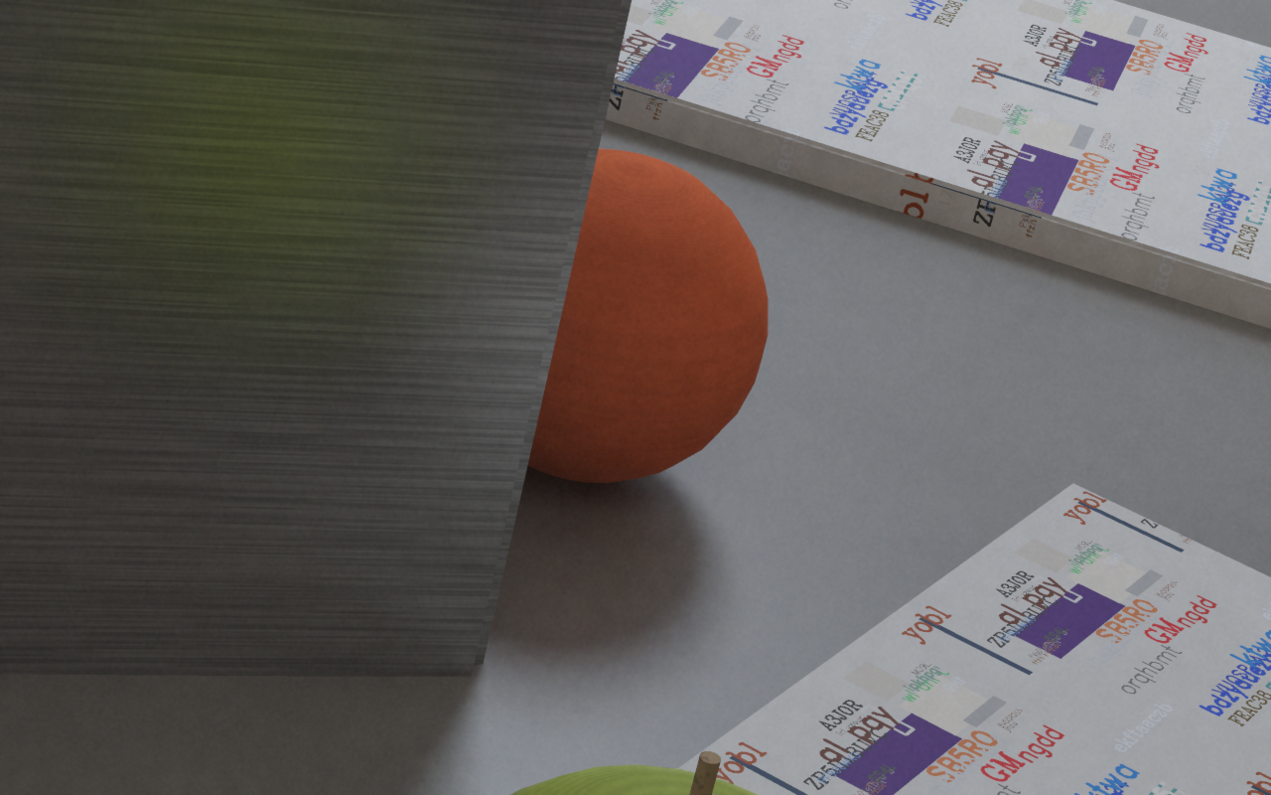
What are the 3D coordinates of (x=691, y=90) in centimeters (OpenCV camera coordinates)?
(1.2, -6.6, 72.4)

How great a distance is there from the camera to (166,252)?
1.529 ft

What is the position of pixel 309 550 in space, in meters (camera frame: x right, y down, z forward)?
(-0.048, 0.023, 0.498)

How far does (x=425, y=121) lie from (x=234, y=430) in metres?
0.054

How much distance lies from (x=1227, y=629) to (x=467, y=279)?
0.457ft

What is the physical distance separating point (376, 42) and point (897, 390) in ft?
0.668

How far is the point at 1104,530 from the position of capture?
0.554 metres

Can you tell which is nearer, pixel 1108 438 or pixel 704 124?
pixel 1108 438

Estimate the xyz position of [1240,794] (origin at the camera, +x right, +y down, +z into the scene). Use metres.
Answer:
(0.088, 0.058, 0.490)

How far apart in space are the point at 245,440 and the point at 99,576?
3.0cm

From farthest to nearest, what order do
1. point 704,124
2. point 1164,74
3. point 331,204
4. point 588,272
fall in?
point 1164,74 > point 704,124 > point 588,272 > point 331,204

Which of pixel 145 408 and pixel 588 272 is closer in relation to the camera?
pixel 145 408

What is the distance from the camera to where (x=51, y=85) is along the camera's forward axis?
44.8 centimetres

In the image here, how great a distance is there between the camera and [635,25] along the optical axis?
751mm

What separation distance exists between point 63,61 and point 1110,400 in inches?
10.65

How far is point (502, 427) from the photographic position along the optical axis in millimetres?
497

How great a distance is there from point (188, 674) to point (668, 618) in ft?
0.278

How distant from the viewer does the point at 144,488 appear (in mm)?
484

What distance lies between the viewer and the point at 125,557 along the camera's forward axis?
489 mm

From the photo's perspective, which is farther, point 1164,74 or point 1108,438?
point 1164,74

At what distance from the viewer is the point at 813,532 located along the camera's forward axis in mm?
582

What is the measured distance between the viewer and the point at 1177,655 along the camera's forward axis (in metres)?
0.523

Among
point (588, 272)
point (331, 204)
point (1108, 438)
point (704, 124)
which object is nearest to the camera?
point (331, 204)
